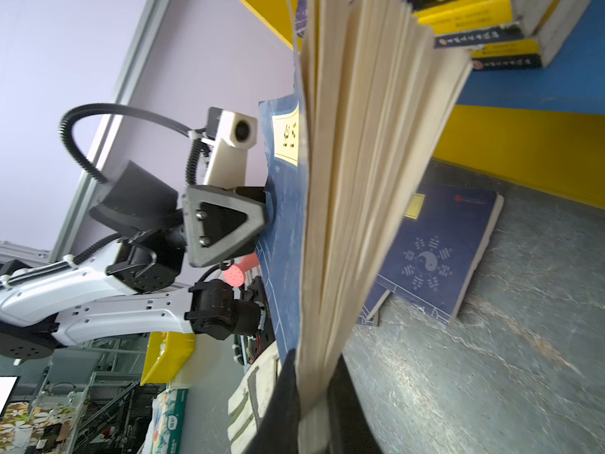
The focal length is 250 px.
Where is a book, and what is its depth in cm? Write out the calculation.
Position in the image: (437, 249)
Edge pixels: (413, 304), (464, 188)
Size in the image = sqrt((464 - 413)^2 + (304 - 188)^2) = 127 px
Physical size: about 13.0 cm
Depth = focal length * physical size / size in the image = 250 * 13.0 / 127 = 25.6 cm
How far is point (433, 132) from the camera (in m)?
0.07
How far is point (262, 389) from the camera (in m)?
0.43
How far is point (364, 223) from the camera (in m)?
0.07
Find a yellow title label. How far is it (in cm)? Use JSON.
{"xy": [463, 14], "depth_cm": 13.6}
